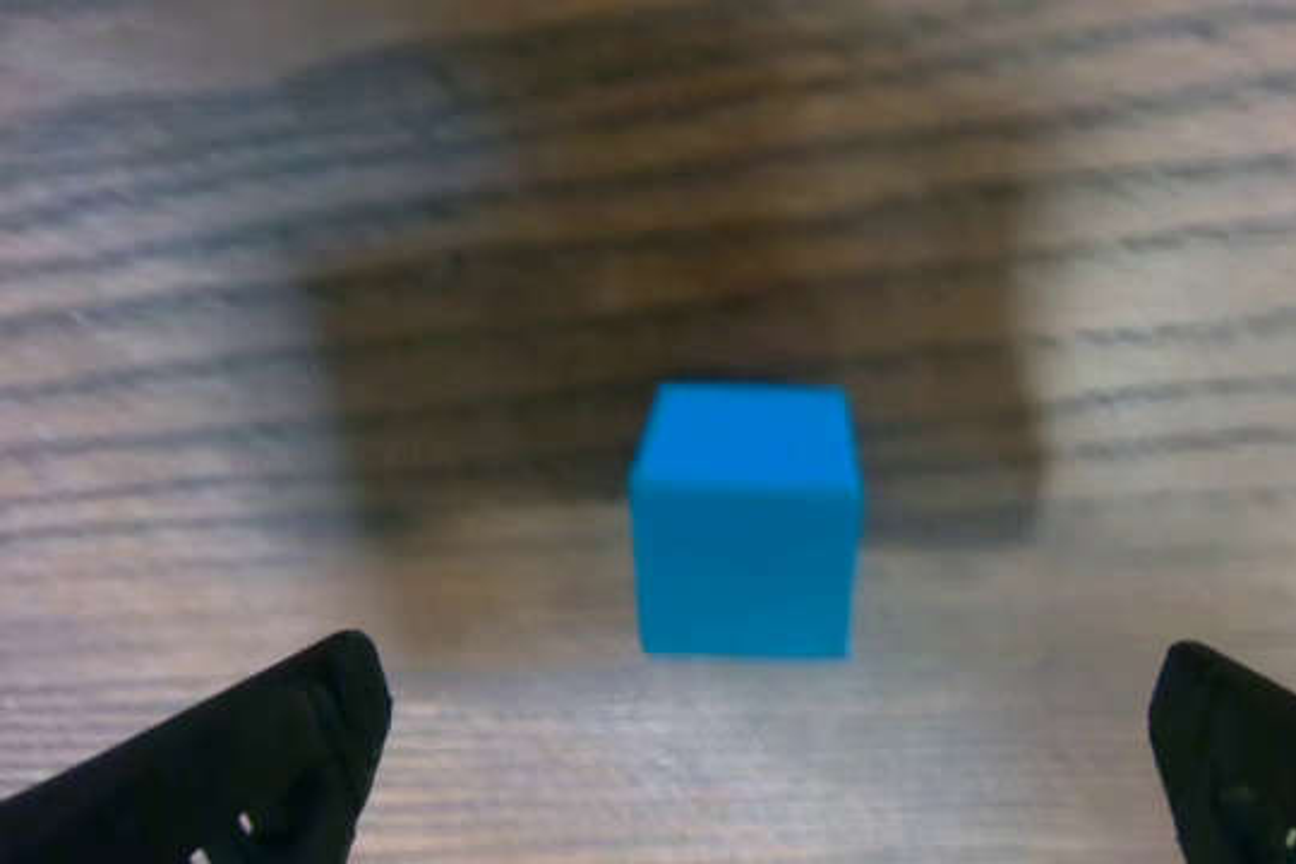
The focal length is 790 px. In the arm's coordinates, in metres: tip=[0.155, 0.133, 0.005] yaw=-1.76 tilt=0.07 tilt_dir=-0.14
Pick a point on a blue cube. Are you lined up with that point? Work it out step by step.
Blue cube: pixel (747, 514)
Going straight down, the gripper lands at: (766, 681)
Offset right in the image ~ -0.003 m
Offset up in the image ~ 0.025 m
Image right, in the arm's axes = (cos(yaw), sin(yaw)) = (cos(-1.76), sin(-1.76)) = (-0.188, -0.982)
Image up, in the arm's axes = (-sin(yaw), cos(yaw)) = (0.982, -0.188)
Move = offset right * image right + offset up * image up = -0.003 * (-0.188, -0.982) + 0.025 * (0.982, -0.188) = (0.025, -0.002) m
New position = tip + move = (0.155, 0.133) + (0.025, -0.002) = (0.180, 0.131) m
Distance to move = sqrt(0.025**2 + (-0.002)**2) = 0.025 m
Lined up (within 0.02 m)? 0.025 >= 0.02, so no
